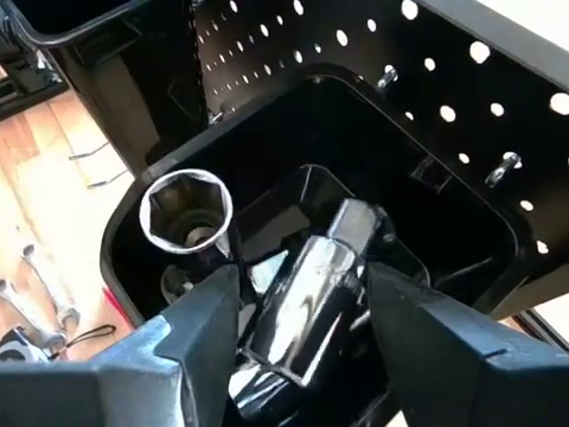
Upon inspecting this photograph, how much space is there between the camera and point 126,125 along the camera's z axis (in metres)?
0.221

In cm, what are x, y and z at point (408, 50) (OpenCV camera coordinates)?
(4.0, -5.3, 12.6)

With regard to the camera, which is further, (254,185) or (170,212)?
(254,185)

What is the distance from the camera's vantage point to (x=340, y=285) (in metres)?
0.118

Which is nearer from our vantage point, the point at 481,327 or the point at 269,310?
the point at 481,327

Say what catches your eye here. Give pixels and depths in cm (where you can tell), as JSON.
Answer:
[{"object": "chrome socket", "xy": [317, 285], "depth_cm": 11.8}, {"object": "black bin", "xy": [157, 249]}, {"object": "upright silver socket", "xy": [185, 214], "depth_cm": 12.6}]

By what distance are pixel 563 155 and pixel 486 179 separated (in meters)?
0.026

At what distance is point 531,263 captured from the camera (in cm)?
11.7

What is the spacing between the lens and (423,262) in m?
0.162

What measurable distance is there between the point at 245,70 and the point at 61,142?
0.511 meters

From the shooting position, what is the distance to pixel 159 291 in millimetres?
135

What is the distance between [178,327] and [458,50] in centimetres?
10.6

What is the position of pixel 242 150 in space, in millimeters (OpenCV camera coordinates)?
(-16, -23, 141)

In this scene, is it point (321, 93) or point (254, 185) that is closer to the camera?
point (321, 93)

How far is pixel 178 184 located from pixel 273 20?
103 mm

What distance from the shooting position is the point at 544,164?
0.366 ft

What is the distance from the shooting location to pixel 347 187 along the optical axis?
0.180 meters

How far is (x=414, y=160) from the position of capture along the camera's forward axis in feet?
0.452
